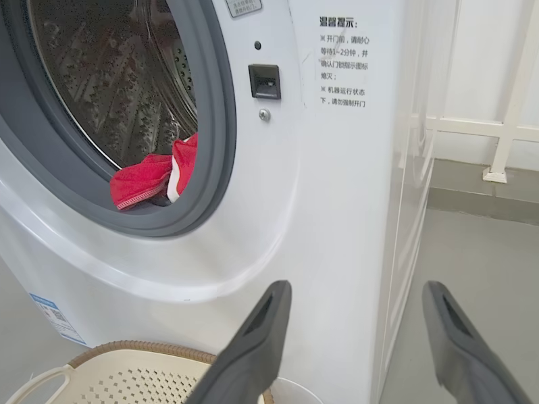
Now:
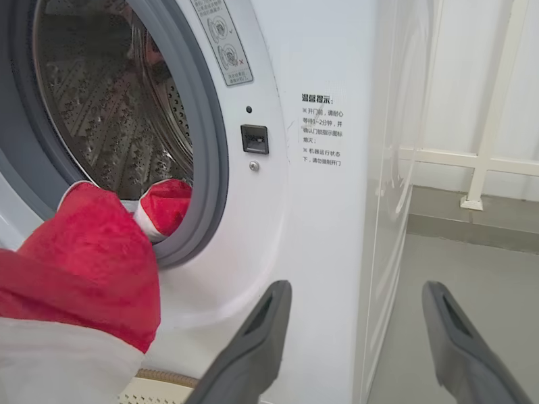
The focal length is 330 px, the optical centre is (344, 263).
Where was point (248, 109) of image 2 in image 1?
[256, 44]
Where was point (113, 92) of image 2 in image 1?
[118, 55]
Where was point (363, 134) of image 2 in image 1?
[393, 66]
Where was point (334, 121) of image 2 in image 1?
[358, 50]
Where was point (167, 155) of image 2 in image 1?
[175, 123]
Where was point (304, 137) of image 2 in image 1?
[323, 73]
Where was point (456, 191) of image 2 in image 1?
[478, 164]
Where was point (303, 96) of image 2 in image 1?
[321, 20]
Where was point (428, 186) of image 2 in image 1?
[449, 159]
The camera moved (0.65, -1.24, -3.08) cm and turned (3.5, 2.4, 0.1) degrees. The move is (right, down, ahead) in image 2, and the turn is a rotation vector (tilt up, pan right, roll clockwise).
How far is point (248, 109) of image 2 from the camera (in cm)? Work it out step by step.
Same point in image 1: (256, 44)
Lens distortion: small
Corrected for the turn = (256, 44) rotated by (-3.5, -2.4, -0.1) degrees = (244, 70)
Disparity in y = 70 - 109 = -39 px
Pixels from centre = 70 - 263 = -193 px
Depth = (focal length * move down - pixels from centre * move ahead) / disparity = (330 * (-1.24) - (-193) * (-3.08)) / (-39) = (-409.2 - 594.44) / (-39) = -1003.64 / (-39) = 25.7 cm
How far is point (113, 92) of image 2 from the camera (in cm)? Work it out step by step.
Same point in image 1: (118, 55)
Lens distortion: too large to triangulate
Depth ≈ 60.2 cm
